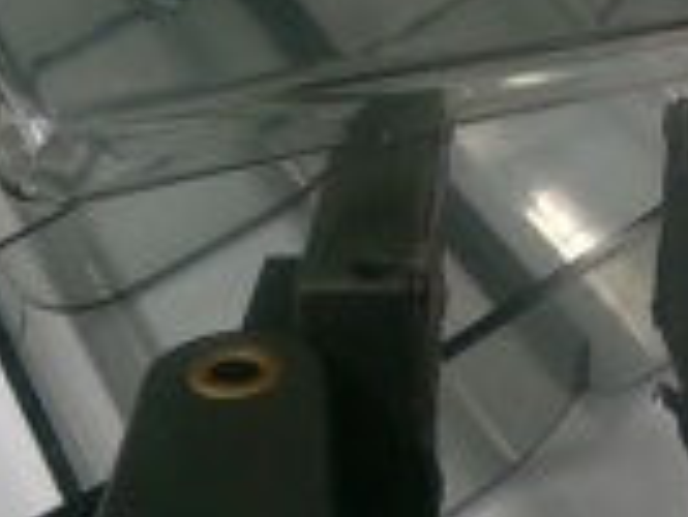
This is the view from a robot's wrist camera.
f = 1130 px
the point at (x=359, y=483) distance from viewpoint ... 8.0 centimeters.
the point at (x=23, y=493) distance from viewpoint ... 17.2 centimeters.
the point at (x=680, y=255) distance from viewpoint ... 9.8 centimeters.
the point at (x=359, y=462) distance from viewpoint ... 8.0 centimeters.
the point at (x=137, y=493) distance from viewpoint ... 6.5 centimeters.
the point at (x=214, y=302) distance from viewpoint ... 18.4 centimeters.
